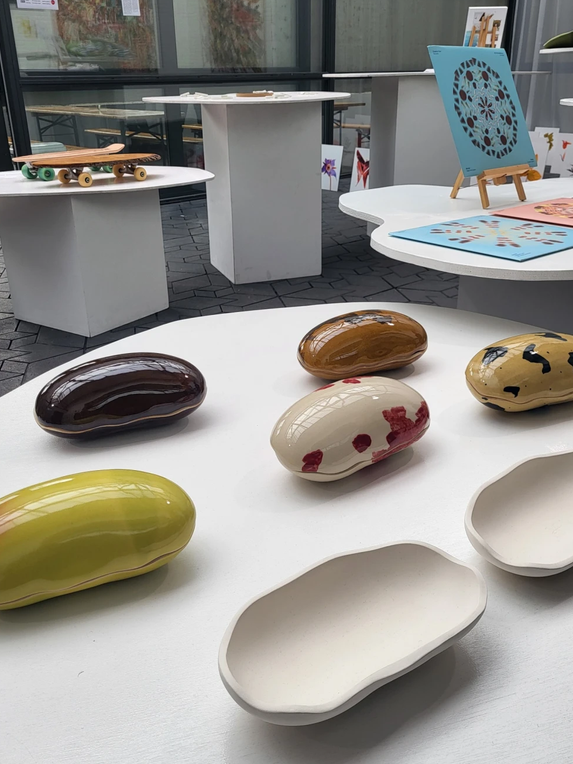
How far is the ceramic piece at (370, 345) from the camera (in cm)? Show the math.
Endpoints: (297, 356), (425, 330)
Real span ≈ 17.9 cm
Span in the image = sqrt((425 - 297)^2 + (356 - 330)^2) = 131 px
Focal length ≈ 700 px
Depth = focal length * real span / span in the image = 700 * 17.9 / 131 = 95.6 cm
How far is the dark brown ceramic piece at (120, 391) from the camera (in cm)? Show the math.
Endpoints: (34, 410), (204, 378)
Real span ≈ 20.1 cm
Span in the image = sqrt((204 - 34)^2 + (410 - 378)^2) = 173 px
Depth = focal length * real span / span in the image = 700 * 20.1 / 173 = 81.3 cm
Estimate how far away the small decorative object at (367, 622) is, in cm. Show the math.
Endpoints: (229, 694), (464, 563)
Real span ≈ 20.4 cm
Span in the image = sqrt((464 - 229)^2 + (694 - 563)^2) = 269 px
Depth = focal length * real span / span in the image = 700 * 20.4 / 269 = 53.1 cm
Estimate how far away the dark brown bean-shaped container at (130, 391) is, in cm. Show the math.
Endpoints: (33, 412), (204, 378)
Real span ≈ 20.2 cm
Span in the image = sqrt((204 - 33)^2 + (412 - 378)^2) = 174 px
Depth = focal length * real span / span in the image = 700 * 20.2 / 174 = 81.3 cm
